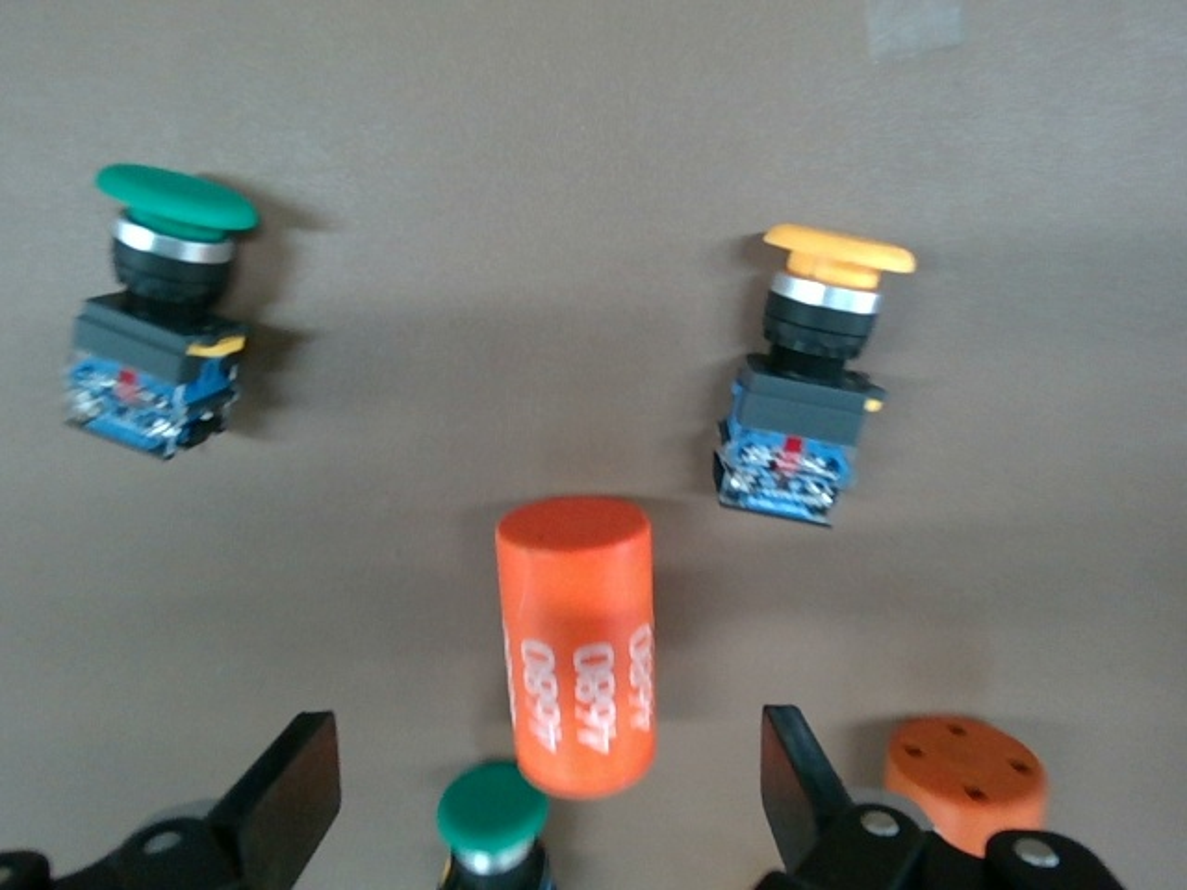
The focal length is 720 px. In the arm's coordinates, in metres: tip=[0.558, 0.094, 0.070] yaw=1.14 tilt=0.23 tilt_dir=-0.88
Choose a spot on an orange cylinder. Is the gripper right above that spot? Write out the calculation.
Orange cylinder: at (575, 555)
Where the gripper would land: (576, 634)
Gap right in the image ≈ 0.000 m
Gap up in the image ≈ 0.023 m
Image right, in the arm's axes = (cos(yaw), sin(yaw)) = (cos(1.14), sin(1.14)) = (0.418, 0.909)
Image up, in the arm's axes = (-sin(yaw), cos(yaw)) = (-0.909, 0.418)
Move = gap right × image right + gap up × image up = 0.000 × (0.418, 0.909) + 0.023 × (-0.909, 0.418) = (-0.021, 0.010) m
Target = tip + move = (0.558, 0.094) + (-0.021, 0.010) = (0.537, 0.104) m
Length of the move = √((-0.021)² + 0.010²) = 0.023 m
Lined up (within 0.02 m)? 0.023 ≥ 0.02, so no
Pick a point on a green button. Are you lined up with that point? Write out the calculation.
Green button: at (488, 814)
Where the gripper would land: (576, 634)
Gap right in the image ≈ -0.034 m
Gap up in the image ≈ -0.083 m
Image right, in the arm's axes = (cos(yaw), sin(yaw)) = (cos(1.14), sin(1.14)) = (0.418, 0.909)
Image up, in the arm's axes = (-sin(yaw), cos(yaw)) = (-0.909, 0.418)
Move = gap right × image right + gap up × image up = -0.034 × (0.418, 0.909) + (-0.083) × (-0.909, 0.418) = (0.061, -0.066) m
Target = tip + move = (0.558, 0.094) + (0.061, -0.066) = (0.619, 0.028) m
Length of the move = √(0.061² + (-0.066)²) = 0.090 m
Lined up (within 0.02 m)? 0.090 ≥ 0.02, so no
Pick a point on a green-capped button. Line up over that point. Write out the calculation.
Green-capped button: at (178, 204)
Where the gripper would land: (576, 634)
Gap right in the image ≈ -0.106 m
Gap up in the image ≈ 0.118 m
Image right, in the arm's axes = (cos(yaw), sin(yaw)) = (cos(1.14), sin(1.14)) = (0.418, 0.909)
Image up, in the arm's axes = (-sin(yaw), cos(yaw)) = (-0.909, 0.418)
Move = gap right × image right + gap up × image up = -0.106 × (0.418, 0.909) + 0.118 × (-0.909, 0.418) = (-0.152, -0.047) m
Target = tip + move = (0.558, 0.094) + (-0.152, -0.047) = (0.406, 0.047) m
Length of the move = √((-0.152)² + (-0.047)²) = 0.159 m
Lined up to begin with (within 0.02 m)? 0.159 ≥ 0.02, so no
